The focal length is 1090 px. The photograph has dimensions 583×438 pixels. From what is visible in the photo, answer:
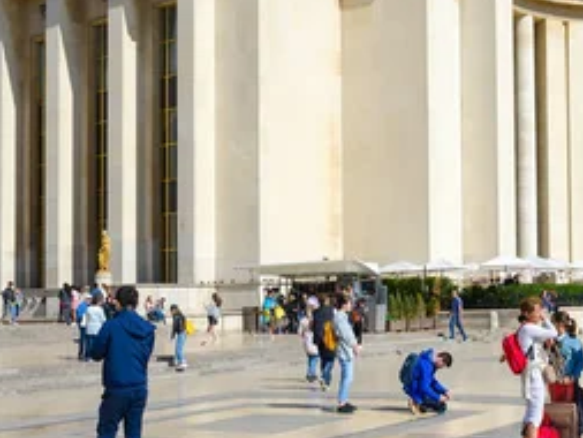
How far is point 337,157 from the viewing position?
41417mm

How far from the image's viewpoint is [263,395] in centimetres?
1658

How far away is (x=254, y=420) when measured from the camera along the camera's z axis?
1338cm

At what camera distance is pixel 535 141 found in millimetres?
48731

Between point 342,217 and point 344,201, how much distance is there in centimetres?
62

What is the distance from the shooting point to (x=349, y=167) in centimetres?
4140

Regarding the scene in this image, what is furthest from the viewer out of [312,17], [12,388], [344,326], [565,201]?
[565,201]

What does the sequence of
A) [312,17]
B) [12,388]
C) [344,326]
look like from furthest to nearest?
[312,17] > [12,388] > [344,326]

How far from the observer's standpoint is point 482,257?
135 feet

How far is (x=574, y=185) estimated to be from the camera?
50.3 m

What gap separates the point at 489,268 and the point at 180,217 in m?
11.0

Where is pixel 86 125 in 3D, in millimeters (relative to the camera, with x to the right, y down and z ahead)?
(-8107, -3729, 43785)

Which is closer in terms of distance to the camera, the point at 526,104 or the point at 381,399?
the point at 381,399

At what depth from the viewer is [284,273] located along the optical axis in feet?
116

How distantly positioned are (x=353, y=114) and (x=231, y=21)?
6111 millimetres

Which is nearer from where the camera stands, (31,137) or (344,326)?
(344,326)

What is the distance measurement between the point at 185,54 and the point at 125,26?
3.52 metres

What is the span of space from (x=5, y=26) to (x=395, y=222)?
1862cm

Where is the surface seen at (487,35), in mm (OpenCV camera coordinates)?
(7483, -7003, 40943)

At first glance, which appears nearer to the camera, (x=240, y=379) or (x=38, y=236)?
(x=240, y=379)

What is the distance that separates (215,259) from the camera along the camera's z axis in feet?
127

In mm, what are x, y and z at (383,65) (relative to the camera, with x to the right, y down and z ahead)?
(3442, -5730, 40341)

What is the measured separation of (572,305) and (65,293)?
17065 millimetres
